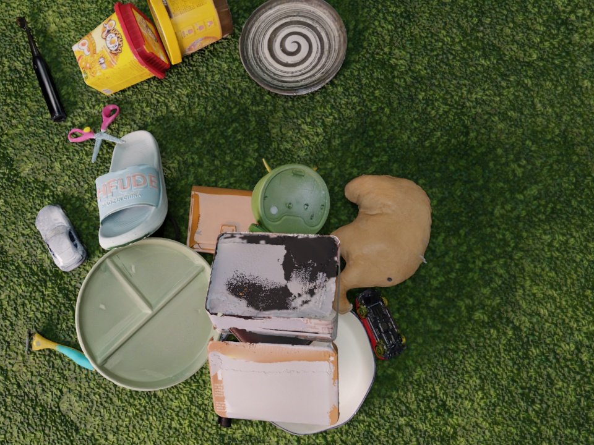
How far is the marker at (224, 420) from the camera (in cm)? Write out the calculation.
Edge pixels: (228, 334), (226, 428)
Physical size parallel to the image plane ≈ 14.6 cm
Size in pixels = √((228 - 226)² + (428 - 334)²) = 94 px
Focal length ≈ 570 px
Distance from the camera = focal length × physical size / size in pixels = 570 × 14.6 / 94 = 88.5 cm
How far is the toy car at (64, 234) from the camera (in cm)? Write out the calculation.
Edge pixels: (43, 207), (77, 267)
Physical size parallel to the image plane ≈ 11.5 cm
Size in pixels = √((77 - 43)² + (267 - 207)²) = 69 px
Distance from the camera = focal length × physical size / size in pixels = 570 × 11.5 / 69 = 95.0 cm
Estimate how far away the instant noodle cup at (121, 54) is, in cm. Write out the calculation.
Edge pixels: (116, 3), (145, 79)
Physical size parallel to the image plane ≈ 13.7 cm
Size in pixels = √((145 - 116)² + (79 - 3)²) = 81 px
Distance from the camera = focal length × physical size / size in pixels = 570 × 13.7 / 81 = 96.4 cm
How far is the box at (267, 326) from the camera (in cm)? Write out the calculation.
Edge pixels: (272, 233), (272, 421)
Physical size parallel to the image plane ≈ 25.8 cm
Size in pixels = 421 - 233 = 188 px
Distance from the camera = focal length × physical size / size in pixels = 570 × 25.8 / 188 = 78.2 cm
